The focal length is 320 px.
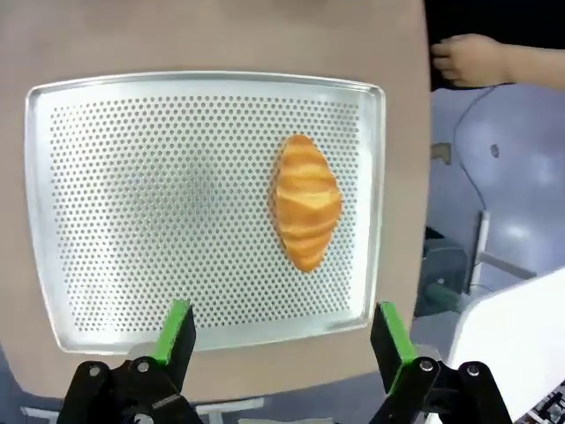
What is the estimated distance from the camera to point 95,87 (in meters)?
0.272

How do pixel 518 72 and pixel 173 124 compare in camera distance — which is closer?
pixel 173 124

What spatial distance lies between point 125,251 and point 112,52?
21.4cm

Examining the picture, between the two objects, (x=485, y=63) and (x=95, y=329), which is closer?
(x=95, y=329)

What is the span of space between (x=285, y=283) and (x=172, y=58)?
27.9 cm

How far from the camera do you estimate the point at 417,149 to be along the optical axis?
386 millimetres

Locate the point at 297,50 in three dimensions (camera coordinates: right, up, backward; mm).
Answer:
(15, 186, -321)

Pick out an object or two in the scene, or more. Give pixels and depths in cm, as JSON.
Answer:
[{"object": "croissant", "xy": [307, 200], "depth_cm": 30.7}, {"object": "perforated tray", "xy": [131, 176], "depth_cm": 30.3}]

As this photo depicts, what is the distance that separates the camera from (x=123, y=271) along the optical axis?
319 mm

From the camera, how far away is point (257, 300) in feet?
1.200

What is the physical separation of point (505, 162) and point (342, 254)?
5.917 feet

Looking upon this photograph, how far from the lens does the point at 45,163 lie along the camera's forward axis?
272mm

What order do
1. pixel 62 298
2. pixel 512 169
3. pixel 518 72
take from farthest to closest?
1. pixel 512 169
2. pixel 518 72
3. pixel 62 298

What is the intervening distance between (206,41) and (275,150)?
14.2 cm

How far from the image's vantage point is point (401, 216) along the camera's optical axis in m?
0.399

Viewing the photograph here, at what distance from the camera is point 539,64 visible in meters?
0.302

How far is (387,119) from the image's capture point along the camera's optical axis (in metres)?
0.366

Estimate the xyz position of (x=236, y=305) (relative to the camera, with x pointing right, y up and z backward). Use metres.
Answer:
(-0.055, -0.099, -0.360)
